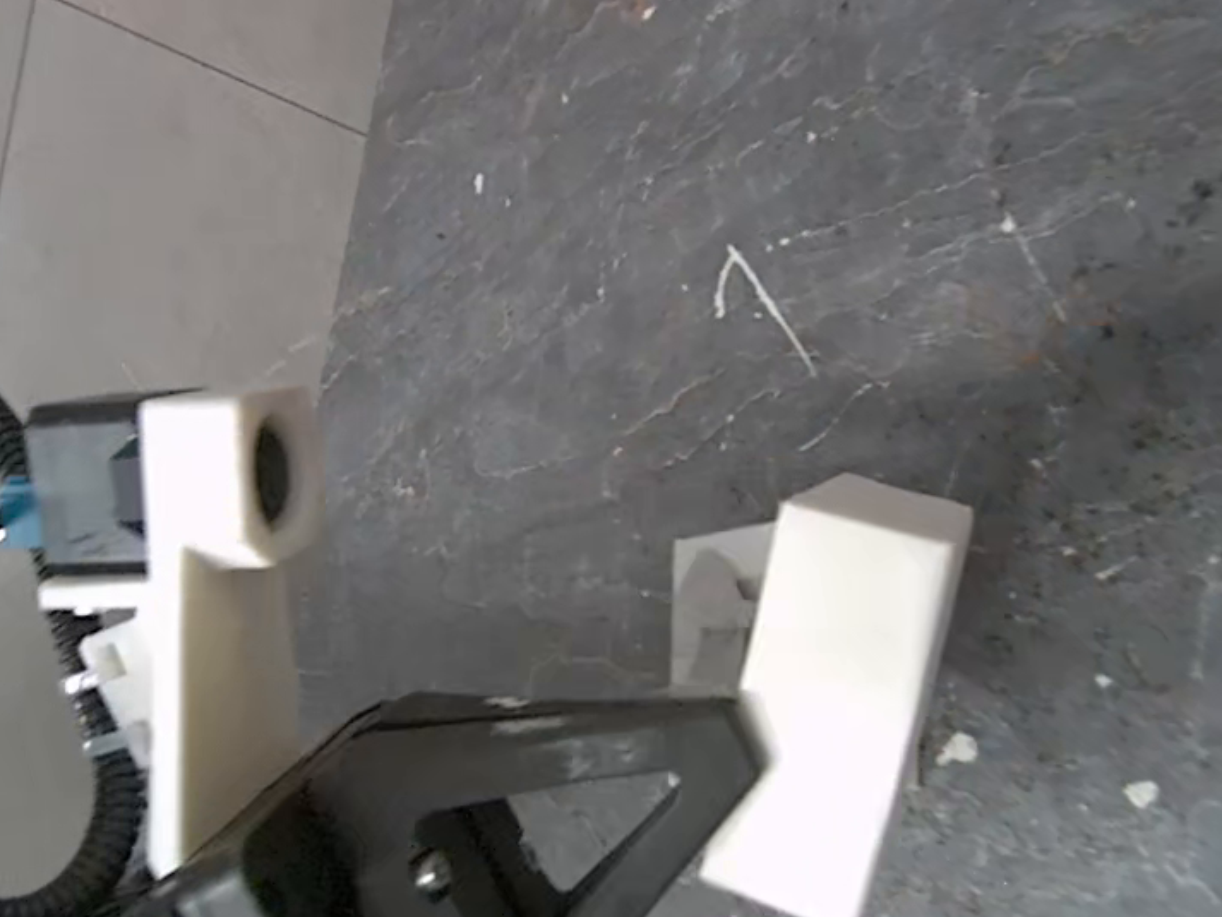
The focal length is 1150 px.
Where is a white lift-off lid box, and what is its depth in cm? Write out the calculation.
Pixel: (871, 547)
Opposite edges: (776, 906), (884, 485)
Span in the image = √((884 − 776)² + (906 − 485)²) = 435 px
True span ≈ 7.5 cm
Depth = focal length × true span ÷ span in the image = 1150 × 7.5 ÷ 435 = 19.8 cm
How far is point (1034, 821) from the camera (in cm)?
30.7
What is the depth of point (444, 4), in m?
0.645
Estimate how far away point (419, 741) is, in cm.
20.7
